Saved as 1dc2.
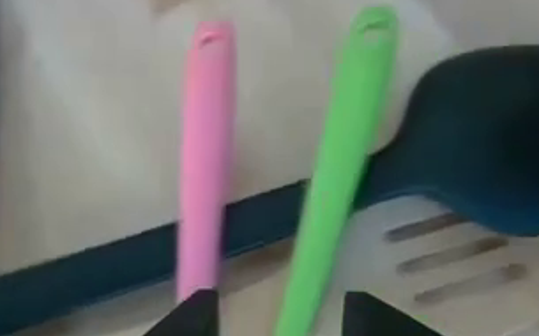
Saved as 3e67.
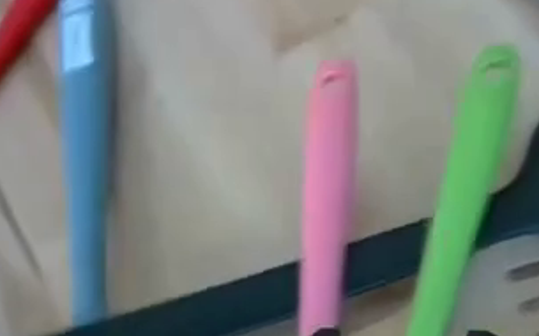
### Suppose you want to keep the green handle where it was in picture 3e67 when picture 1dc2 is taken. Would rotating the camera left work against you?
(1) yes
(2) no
2

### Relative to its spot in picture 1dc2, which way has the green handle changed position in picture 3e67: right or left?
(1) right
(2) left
1

